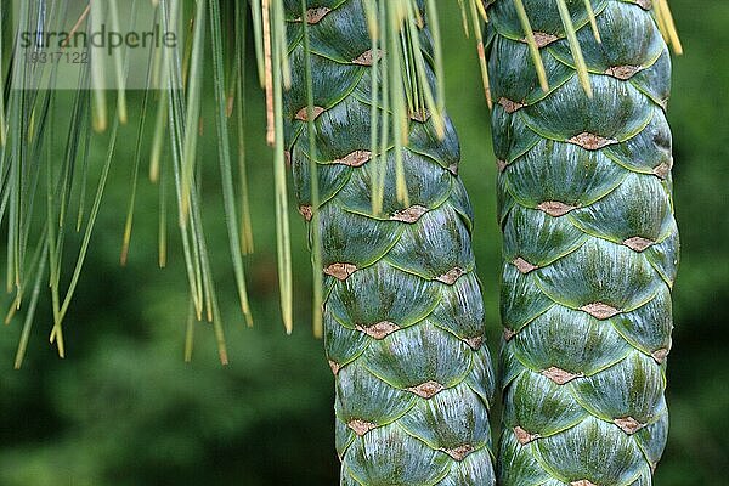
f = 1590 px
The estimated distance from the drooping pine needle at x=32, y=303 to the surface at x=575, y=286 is 11.8 centimetres.
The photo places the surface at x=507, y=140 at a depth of 36.1 centimetres.
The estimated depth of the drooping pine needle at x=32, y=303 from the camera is 33.6 centimetres.
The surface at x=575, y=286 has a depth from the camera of 35.1 centimetres.
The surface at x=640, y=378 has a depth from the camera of 35.3 centimetres.
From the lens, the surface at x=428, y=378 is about 35.1 centimetres away.
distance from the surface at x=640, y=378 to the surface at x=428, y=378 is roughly 4.7 centimetres
